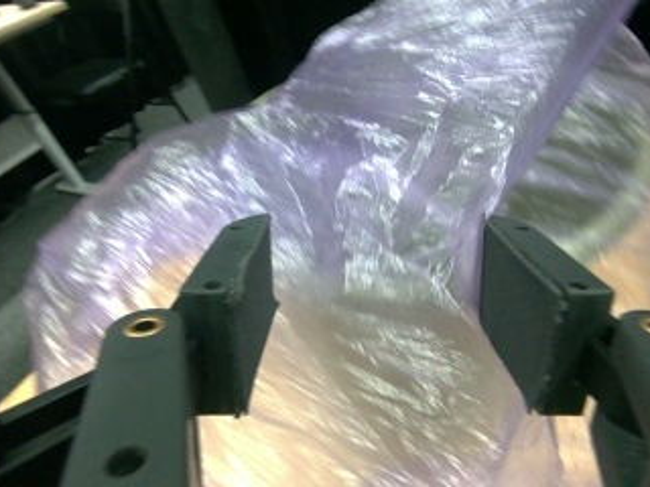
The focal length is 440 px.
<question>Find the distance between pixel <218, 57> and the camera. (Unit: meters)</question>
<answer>approximately 1.482 meters</answer>
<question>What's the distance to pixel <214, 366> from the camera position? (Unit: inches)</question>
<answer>approximately 3.2 inches</answer>
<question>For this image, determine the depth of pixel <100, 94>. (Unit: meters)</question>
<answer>approximately 1.744 meters</answer>
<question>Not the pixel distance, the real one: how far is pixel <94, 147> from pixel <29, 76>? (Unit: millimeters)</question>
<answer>approximately 419 millimeters</answer>
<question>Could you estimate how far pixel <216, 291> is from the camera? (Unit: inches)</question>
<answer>approximately 3.1 inches</answer>
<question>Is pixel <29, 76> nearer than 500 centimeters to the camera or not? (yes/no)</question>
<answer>yes</answer>
